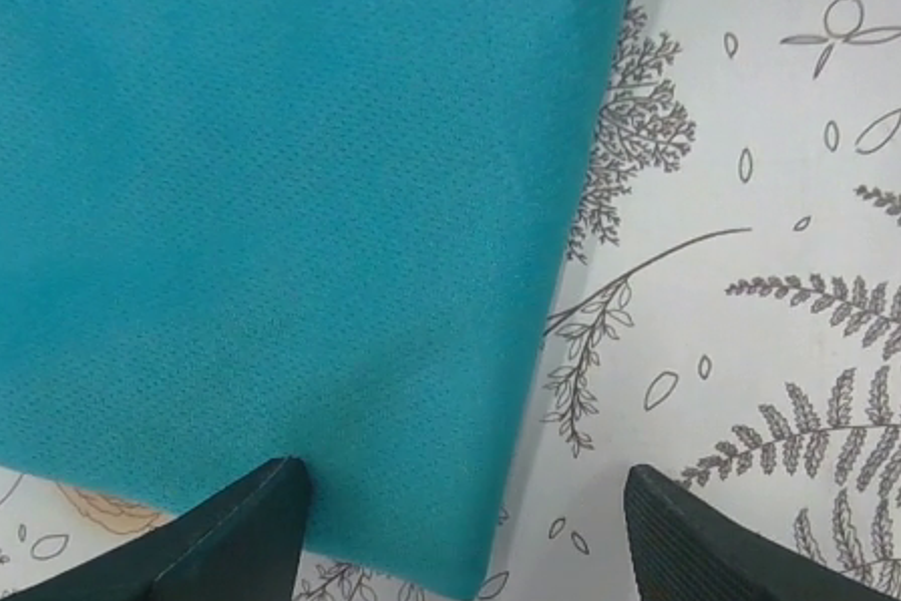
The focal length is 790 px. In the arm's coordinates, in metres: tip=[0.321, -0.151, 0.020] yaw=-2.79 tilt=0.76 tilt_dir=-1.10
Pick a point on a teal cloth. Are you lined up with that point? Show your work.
Teal cloth: pixel (212, 175)
Spot straight below the gripper: (460, 478)
Offset right in the picture ≈ -0.046 m
Offset up in the picture ≈ 0.056 m
Picture right, in the arm's axes = (cos(yaw), sin(yaw)) = (cos(-2.79), sin(-2.79)) = (-0.939, -0.344)
Picture up, in the arm's axes = (-sin(yaw), cos(yaw)) = (0.344, -0.939)
Move = offset right × picture right + offset up × picture up = -0.046 × (-0.939, -0.344) + 0.056 × (0.344, -0.939) = (0.062, -0.037) m
Goal = tip + move = (0.321, -0.151) + (0.062, -0.037) = (0.383, -0.188) m
Length of the move = √(0.062² + (-0.037)²) = 0.072 m
Lined up (within 0.02 m)? 0.072 ≥ 0.02, so no
